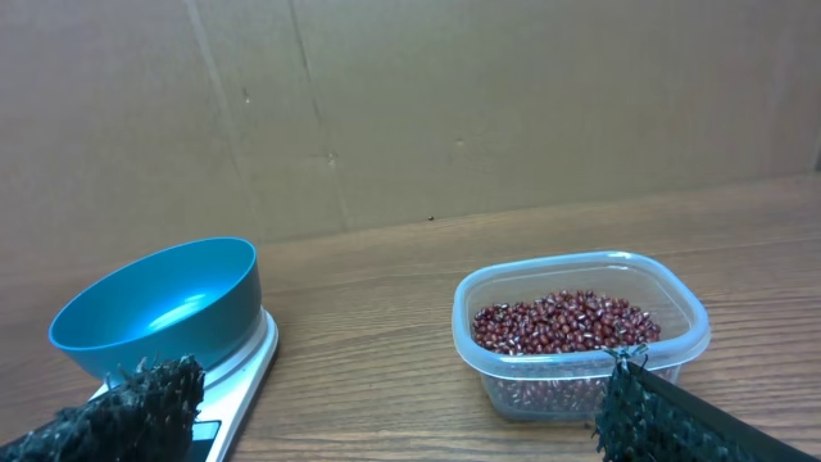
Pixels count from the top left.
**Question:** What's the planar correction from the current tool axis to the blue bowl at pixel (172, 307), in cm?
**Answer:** 24.7 cm left / 18.3 cm down

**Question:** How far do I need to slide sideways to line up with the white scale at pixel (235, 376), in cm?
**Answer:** 14.9 cm left

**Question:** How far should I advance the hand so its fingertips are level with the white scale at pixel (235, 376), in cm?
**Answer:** 19.9 cm

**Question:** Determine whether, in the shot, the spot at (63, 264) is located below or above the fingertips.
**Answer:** above

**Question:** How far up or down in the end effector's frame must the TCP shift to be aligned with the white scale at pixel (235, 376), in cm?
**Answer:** 19.3 cm down

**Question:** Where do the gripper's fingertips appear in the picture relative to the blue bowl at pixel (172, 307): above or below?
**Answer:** below

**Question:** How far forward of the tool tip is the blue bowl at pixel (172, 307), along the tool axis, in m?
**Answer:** 0.286 m

